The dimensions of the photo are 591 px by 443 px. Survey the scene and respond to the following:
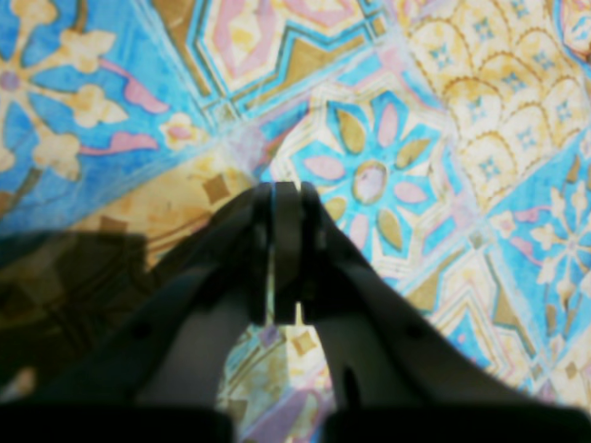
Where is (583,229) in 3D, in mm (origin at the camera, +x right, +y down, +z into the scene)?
(151, 4, 179)

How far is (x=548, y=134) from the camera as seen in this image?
0.561 feet

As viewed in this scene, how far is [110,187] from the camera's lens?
10.2cm

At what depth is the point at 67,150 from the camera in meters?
0.098

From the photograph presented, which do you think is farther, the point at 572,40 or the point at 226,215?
the point at 572,40

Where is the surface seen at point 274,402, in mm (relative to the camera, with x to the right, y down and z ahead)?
(-8, 66, 121)

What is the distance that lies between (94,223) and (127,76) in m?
0.047

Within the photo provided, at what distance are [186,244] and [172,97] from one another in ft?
0.160

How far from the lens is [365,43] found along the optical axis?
136mm

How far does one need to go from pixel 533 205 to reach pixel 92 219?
19.1 cm

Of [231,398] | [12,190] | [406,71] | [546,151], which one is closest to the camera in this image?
[12,190]

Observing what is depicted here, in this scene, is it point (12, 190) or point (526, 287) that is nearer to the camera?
point (12, 190)

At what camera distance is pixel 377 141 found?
135 millimetres

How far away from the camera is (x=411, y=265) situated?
143 mm

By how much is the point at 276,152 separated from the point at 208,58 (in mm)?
39

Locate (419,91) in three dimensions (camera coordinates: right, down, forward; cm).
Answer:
(5.2, -5.5, 14.4)

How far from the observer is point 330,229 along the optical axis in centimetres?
9.2

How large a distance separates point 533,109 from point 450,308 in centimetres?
10.7

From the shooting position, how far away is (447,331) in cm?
14.9

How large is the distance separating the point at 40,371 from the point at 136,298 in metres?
0.033

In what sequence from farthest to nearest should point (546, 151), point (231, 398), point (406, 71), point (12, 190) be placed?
1. point (546, 151)
2. point (406, 71)
3. point (231, 398)
4. point (12, 190)

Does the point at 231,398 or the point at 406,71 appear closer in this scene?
the point at 231,398

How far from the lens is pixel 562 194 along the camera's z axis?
174 millimetres
